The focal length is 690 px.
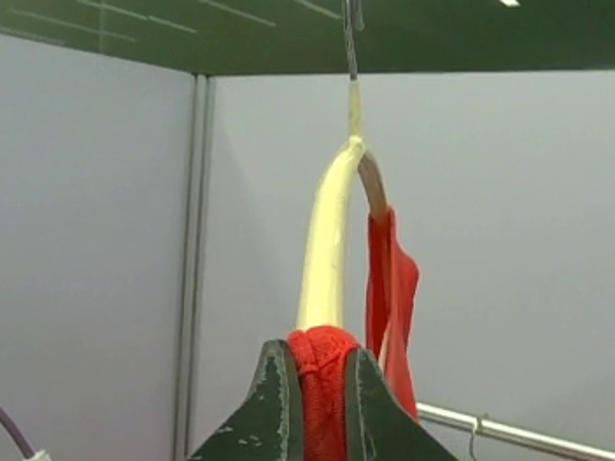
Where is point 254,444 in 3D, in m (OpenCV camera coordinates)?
(-0.007, 0.028, 0.090)

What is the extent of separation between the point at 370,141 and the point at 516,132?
22.1cm

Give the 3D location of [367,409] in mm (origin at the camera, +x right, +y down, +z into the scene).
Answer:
(9, 27, 100)

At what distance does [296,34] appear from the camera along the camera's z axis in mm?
3408

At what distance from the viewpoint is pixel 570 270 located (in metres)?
0.84

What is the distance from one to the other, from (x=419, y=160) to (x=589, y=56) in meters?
1.79

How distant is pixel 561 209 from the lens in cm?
85.2

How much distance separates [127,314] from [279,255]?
272mm

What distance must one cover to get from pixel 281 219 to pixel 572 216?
464 mm

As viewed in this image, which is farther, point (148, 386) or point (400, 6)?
point (400, 6)

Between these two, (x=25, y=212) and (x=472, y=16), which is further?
(x=472, y=16)

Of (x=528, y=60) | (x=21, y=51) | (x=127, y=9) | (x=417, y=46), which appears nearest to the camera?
(x=21, y=51)

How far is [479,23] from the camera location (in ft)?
8.89

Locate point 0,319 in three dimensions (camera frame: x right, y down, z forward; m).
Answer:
(-0.433, 0.127, 0.979)

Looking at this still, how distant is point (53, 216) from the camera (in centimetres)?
103.1

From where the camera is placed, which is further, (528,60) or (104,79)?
(528,60)

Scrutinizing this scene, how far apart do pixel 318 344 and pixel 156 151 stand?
1.08 meters

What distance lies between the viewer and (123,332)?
3.745 ft

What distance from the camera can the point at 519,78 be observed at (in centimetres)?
89.1

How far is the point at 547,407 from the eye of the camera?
0.85 meters

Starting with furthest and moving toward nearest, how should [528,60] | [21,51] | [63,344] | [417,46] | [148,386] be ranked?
[417,46] > [528,60] > [148,386] > [63,344] > [21,51]

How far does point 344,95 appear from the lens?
105.3cm

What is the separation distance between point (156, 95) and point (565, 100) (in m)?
0.65
